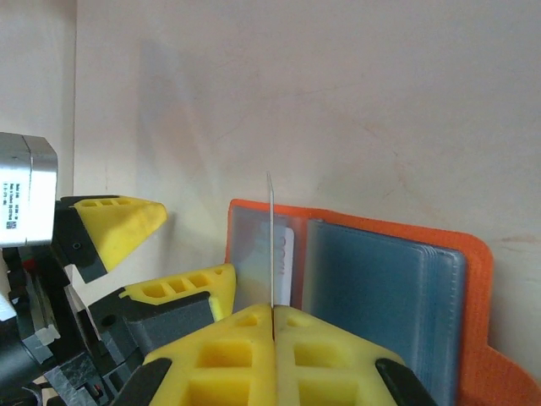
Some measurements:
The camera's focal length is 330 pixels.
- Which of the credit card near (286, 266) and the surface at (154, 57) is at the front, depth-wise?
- The credit card near (286, 266)
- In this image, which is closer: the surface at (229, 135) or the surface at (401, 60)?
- The surface at (401, 60)
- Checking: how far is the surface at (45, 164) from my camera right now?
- 0.142 metres
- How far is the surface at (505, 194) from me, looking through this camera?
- 0.099 metres
